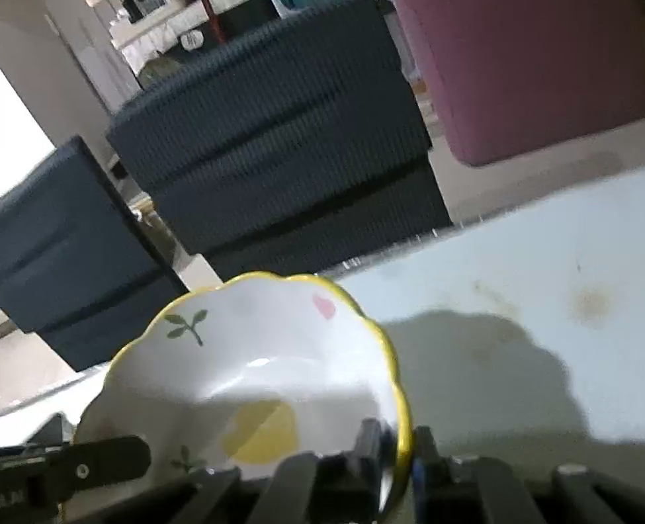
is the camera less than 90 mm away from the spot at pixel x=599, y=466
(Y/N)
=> N
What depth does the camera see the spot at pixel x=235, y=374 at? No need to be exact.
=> Looks like 205 mm.
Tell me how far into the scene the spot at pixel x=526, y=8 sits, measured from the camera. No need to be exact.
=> Looks like 1269 mm.
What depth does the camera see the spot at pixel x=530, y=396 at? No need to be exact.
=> Around 201 mm.
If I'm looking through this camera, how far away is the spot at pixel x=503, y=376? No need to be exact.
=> 215 mm.
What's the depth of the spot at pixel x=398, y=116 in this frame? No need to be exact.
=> Maybe 614 mm.
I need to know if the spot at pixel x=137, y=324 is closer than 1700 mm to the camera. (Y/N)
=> Y
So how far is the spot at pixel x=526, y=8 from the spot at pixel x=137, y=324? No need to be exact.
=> They're about 1350 mm apart.
